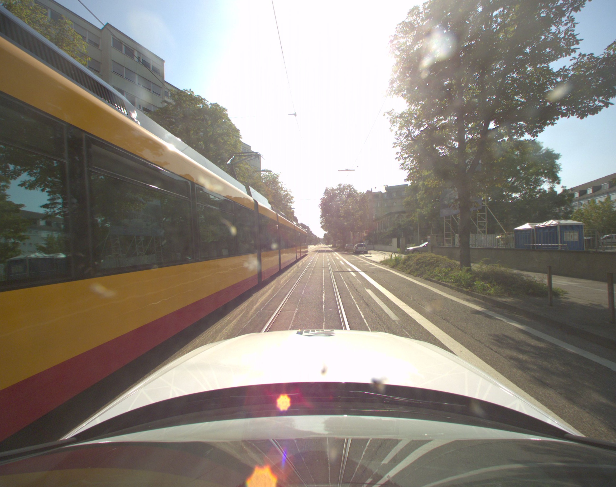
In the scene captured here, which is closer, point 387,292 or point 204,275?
point 204,275

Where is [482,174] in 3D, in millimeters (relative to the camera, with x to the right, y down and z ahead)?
(5867, -2316, 7960)

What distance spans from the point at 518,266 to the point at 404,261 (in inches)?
201

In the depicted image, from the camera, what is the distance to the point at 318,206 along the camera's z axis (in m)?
56.2

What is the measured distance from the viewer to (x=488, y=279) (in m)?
7.10

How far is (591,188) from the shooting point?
6528 cm

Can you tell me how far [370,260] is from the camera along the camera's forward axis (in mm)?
20783

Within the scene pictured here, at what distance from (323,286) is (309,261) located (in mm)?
11056

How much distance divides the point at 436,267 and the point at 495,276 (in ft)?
10.1

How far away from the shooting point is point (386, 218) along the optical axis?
56009 millimetres

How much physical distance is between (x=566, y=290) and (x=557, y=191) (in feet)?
105

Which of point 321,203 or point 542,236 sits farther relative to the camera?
point 321,203

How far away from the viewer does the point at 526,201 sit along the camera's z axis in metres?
30.3

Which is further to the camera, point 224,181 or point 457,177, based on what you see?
point 457,177

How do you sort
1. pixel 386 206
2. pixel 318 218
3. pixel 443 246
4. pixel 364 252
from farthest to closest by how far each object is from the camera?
pixel 386 206 > pixel 318 218 > pixel 364 252 > pixel 443 246

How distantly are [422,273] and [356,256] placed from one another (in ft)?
51.7

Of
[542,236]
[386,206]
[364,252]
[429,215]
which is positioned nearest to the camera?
[542,236]

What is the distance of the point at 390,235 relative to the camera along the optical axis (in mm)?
43858

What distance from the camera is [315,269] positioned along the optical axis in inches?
523

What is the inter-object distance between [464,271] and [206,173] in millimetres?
8073

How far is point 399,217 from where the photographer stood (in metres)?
50.3

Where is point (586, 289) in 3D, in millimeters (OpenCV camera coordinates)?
(8030, 1354, 6745)

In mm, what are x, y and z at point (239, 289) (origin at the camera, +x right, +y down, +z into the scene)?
(-1761, 1139, 5612)
